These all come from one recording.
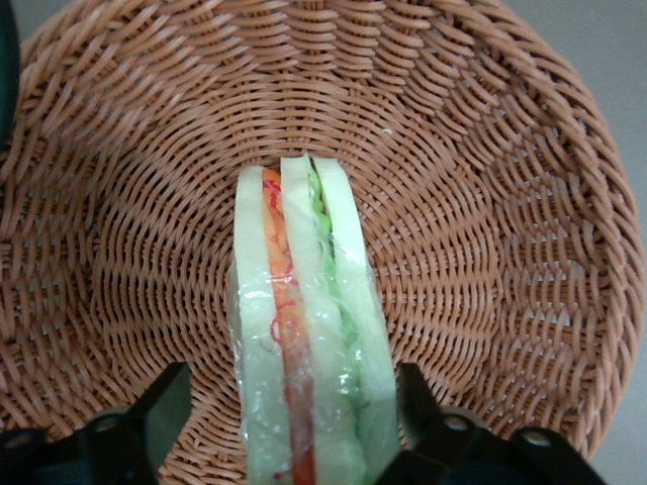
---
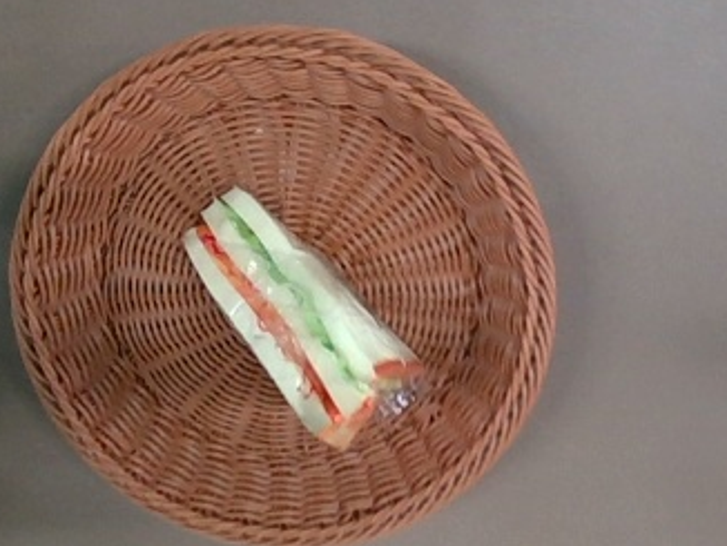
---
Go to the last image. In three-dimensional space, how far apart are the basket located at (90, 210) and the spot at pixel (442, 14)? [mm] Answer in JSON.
{"answer_mm": 221}
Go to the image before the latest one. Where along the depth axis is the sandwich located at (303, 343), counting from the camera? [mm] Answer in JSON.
{"answer_mm": 128}
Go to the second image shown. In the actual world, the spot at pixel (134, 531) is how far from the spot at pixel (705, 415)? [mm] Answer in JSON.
{"answer_mm": 375}
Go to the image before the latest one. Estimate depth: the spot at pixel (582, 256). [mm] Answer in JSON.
{"answer_mm": 167}
